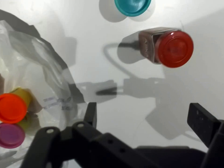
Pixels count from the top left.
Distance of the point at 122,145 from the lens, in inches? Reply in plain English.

From the viewpoint of this photo, the point at 122,145 is 3.5 inches away.

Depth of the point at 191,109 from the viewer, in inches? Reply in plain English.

From where the picture was taken, the point at 191,109 is about 6.1 inches away.

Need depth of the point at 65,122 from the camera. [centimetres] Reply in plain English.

The camera sees the point at 65,122 at a depth of 27.5 centimetres.

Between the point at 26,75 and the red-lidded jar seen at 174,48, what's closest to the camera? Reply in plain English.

In the depth comparison of the point at 26,75 and the red-lidded jar seen at 174,48, the closer one is the red-lidded jar seen at 174,48.

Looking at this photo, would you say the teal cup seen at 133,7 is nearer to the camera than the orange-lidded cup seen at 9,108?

yes

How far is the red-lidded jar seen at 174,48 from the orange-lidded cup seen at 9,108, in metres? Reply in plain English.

The 3D distance between the red-lidded jar seen at 174,48 and the orange-lidded cup seen at 9,108 comes to 0.261 metres.

